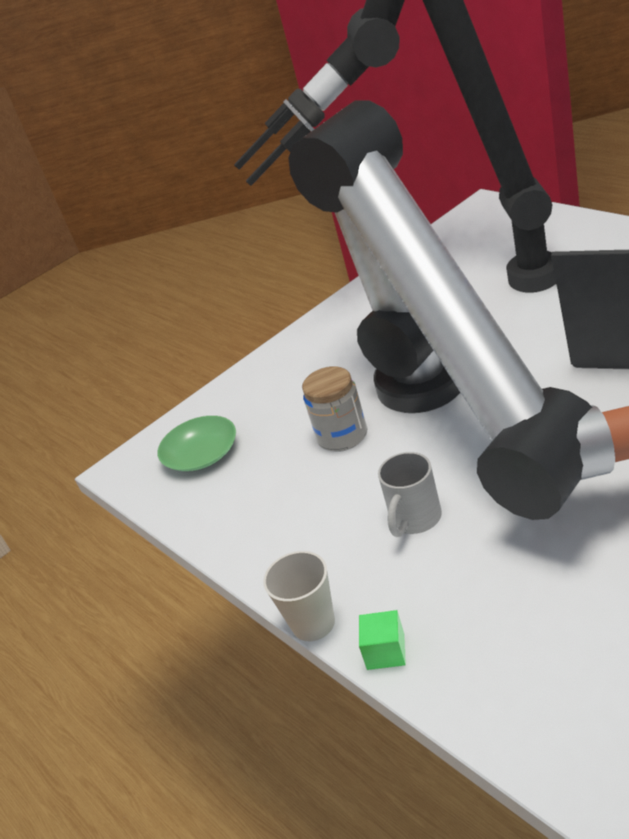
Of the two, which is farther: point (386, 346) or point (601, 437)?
point (386, 346)

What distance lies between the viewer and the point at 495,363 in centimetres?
106.6

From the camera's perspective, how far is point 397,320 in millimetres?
1290

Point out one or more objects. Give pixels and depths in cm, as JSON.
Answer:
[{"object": "mug", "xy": [411, 501], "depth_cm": 114.7}, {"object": "cube", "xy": [382, 640], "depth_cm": 100.7}]

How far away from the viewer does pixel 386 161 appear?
1.196m

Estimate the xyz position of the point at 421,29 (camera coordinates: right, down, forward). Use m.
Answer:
(0.246, -0.900, 2.154)

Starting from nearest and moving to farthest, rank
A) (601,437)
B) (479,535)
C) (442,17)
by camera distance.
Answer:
(601,437), (479,535), (442,17)

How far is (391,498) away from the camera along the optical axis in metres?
1.156

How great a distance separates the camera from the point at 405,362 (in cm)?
132.0

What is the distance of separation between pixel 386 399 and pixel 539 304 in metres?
0.330

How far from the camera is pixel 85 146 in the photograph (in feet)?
11.947

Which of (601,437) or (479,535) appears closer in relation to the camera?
(601,437)

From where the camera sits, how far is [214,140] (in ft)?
11.997

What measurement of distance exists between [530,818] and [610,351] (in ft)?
2.216

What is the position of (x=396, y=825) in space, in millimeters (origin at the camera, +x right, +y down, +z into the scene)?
(142, 701, 1614)

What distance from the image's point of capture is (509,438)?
3.351 feet

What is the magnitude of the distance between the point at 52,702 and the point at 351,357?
107.2 cm

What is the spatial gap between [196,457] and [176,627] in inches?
32.10
